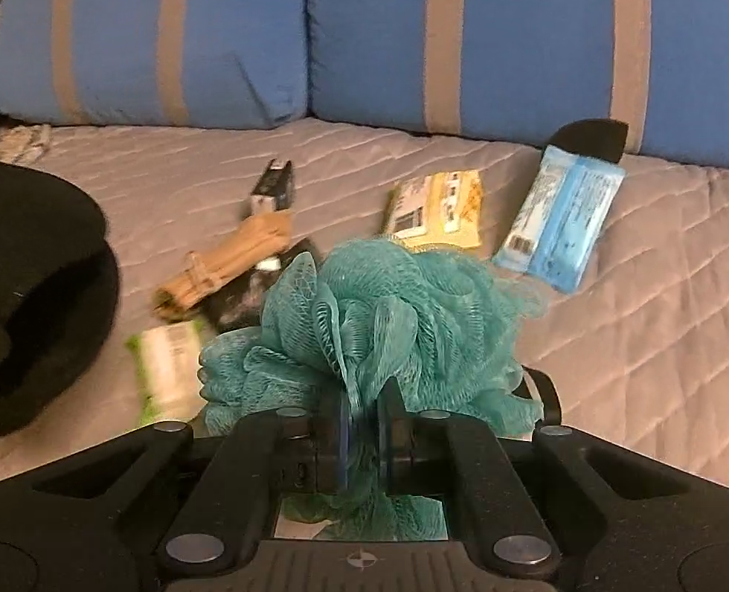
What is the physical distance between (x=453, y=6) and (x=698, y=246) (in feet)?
1.22

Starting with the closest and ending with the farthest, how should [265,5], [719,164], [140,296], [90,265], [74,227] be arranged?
1. [74,227]
2. [90,265]
3. [140,296]
4. [719,164]
5. [265,5]

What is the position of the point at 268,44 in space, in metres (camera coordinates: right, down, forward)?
(-0.126, -0.327, 0.670)

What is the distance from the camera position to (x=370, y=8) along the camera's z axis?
0.61 meters

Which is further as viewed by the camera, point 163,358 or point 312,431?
point 163,358

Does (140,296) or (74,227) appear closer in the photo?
(74,227)

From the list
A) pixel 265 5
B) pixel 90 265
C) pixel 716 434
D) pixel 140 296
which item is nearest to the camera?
pixel 90 265

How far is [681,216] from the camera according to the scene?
0.49 m

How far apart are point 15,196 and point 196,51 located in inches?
21.19

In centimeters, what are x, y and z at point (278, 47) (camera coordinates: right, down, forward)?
(-11.2, -32.2, 67.2)

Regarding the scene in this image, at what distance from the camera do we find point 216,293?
415mm

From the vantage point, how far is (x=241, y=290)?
418 millimetres

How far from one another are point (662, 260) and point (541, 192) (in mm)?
126

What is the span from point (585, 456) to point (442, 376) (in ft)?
0.17

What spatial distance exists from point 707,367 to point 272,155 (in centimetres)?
53.0

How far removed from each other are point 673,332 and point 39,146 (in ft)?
2.96

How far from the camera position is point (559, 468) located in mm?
79

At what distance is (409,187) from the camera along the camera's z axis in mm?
522

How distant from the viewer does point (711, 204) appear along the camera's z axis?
0.50 meters

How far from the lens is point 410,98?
2.103 ft

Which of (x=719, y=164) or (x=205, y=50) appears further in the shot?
(x=205, y=50)

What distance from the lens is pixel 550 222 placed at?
0.46 meters

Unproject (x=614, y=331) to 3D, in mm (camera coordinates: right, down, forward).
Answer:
(187, 29, 389)
